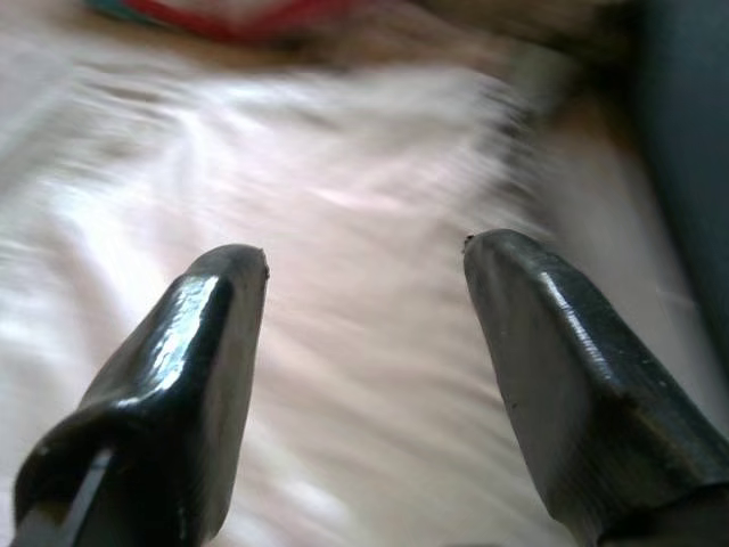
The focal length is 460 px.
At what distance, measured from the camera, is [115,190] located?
1.190ft

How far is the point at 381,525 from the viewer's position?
0.167 meters

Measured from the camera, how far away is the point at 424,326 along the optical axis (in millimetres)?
235

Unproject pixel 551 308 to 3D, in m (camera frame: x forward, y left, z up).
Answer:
(0.067, -0.028, -0.006)

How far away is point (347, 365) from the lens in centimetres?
22.2

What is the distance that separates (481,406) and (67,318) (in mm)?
229

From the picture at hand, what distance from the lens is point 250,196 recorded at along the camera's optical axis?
338 mm

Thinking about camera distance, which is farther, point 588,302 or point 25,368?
point 25,368

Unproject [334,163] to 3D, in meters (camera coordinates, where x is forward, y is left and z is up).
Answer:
(0.356, 0.021, 0.081)

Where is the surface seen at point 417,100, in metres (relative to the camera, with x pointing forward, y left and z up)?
(0.395, -0.049, 0.144)

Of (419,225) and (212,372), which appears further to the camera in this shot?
(419,225)

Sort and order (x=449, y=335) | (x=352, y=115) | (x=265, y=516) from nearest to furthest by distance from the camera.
(x=265, y=516), (x=449, y=335), (x=352, y=115)

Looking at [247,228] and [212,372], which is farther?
[247,228]

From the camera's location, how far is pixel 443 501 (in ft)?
0.571

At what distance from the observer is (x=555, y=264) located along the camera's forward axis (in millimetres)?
75

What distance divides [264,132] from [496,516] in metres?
0.343

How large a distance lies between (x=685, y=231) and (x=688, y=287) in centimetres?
5.4

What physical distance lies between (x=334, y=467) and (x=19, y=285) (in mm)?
238

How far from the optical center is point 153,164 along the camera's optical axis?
383mm

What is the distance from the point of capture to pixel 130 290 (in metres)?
0.272

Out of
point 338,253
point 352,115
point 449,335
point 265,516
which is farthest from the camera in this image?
point 352,115

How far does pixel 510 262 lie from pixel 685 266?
431mm

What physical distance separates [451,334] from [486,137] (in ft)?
0.620
